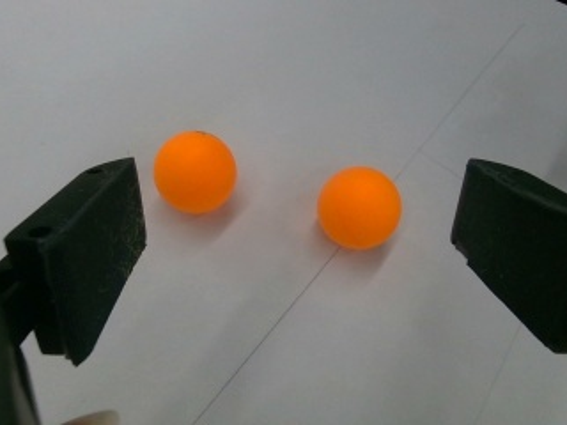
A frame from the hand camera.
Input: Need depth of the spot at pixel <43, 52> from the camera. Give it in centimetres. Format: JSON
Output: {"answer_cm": 24.0}
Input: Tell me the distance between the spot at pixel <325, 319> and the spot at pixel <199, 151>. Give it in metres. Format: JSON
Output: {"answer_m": 0.096}
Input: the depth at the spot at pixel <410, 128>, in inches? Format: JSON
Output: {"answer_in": 9.8}
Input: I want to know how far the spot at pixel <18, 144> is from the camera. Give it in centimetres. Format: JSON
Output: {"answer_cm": 20.4}
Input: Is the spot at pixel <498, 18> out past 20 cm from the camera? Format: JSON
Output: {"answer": true}
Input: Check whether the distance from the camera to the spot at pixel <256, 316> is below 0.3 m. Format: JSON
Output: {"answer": true}
